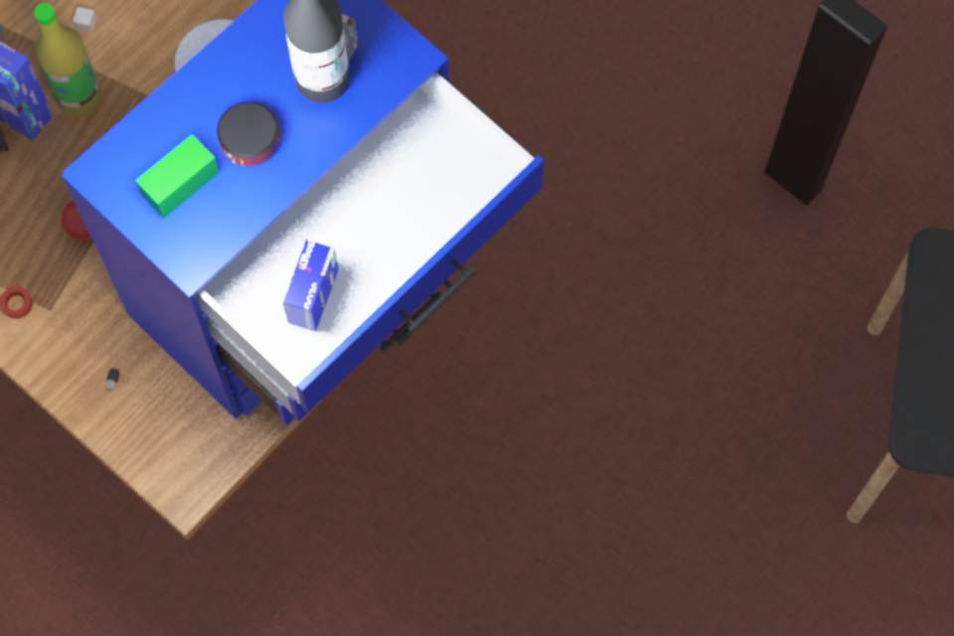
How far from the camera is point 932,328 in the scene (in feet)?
11.478

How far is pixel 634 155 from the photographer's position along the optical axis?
13.487 ft

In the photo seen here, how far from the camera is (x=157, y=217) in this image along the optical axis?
2781mm

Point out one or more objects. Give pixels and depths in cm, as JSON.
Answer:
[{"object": "box", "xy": [310, 285], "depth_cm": 277.2}, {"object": "bottle", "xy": [66, 65], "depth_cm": 327.8}]

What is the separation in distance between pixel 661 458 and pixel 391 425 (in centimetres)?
52.0

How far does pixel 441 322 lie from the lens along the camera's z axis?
3.990 m

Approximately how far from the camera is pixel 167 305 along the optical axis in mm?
2941

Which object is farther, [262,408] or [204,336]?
[262,408]

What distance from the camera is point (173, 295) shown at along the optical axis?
111.61 inches

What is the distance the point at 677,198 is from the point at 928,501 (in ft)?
2.530

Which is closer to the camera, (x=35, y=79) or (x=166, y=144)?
(x=166, y=144)

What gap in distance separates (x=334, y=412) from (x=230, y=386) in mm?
774

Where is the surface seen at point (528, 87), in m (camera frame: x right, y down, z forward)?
(0.104, -0.468, 4.162)

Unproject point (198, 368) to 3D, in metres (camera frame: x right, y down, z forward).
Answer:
(-0.432, 0.078, 3.169)

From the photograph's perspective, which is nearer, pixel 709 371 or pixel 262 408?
pixel 262 408

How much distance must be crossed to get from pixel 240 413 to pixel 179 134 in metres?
0.608

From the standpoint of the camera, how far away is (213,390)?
3221 mm

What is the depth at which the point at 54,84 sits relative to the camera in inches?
131.82
